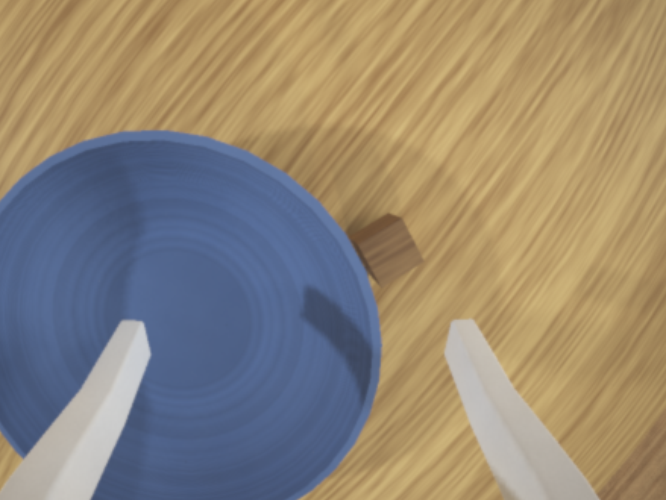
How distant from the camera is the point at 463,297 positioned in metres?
0.20

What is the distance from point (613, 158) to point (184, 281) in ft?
0.67

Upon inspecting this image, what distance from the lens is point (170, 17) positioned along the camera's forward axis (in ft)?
0.53

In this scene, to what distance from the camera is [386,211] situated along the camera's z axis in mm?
187

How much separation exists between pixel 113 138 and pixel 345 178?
9.0cm

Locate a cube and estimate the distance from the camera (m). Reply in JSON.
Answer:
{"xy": [387, 249], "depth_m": 0.170}

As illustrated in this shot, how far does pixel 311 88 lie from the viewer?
0.570 feet

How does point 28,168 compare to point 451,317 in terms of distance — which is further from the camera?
point 451,317

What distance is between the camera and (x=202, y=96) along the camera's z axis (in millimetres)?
168

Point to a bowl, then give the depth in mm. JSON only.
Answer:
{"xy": [210, 309], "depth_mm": 179}

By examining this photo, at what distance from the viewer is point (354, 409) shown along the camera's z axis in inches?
6.08

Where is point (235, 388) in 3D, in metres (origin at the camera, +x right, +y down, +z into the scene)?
(-0.039, 0.058, 0.186)

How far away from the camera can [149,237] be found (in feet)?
0.56

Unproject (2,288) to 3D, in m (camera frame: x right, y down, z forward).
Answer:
(-0.119, 0.015, 0.139)

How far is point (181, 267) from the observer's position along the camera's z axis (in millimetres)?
174

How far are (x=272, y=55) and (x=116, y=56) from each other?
0.205ft

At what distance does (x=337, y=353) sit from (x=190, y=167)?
8.3cm
